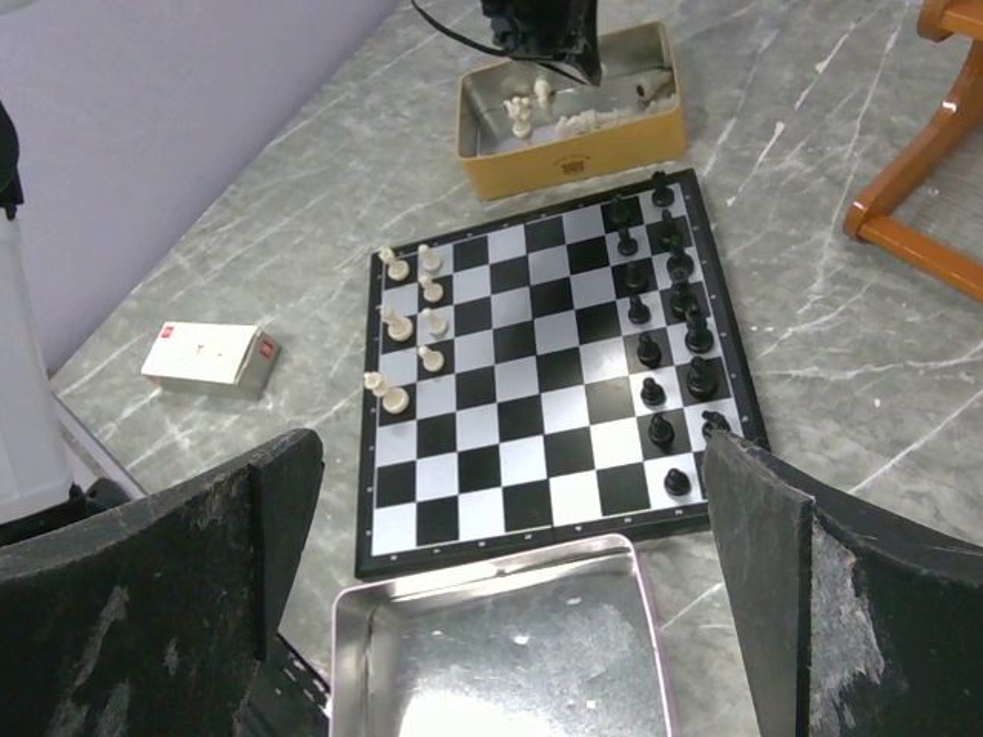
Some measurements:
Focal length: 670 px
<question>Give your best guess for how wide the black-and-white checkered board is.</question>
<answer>approx. 281 millimetres</answer>
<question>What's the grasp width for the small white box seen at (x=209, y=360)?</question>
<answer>approx. 60 millimetres</answer>
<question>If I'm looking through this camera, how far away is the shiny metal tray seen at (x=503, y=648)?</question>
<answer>approx. 413 millimetres</answer>
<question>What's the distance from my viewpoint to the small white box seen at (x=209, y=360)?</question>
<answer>approx. 561 millimetres</answer>
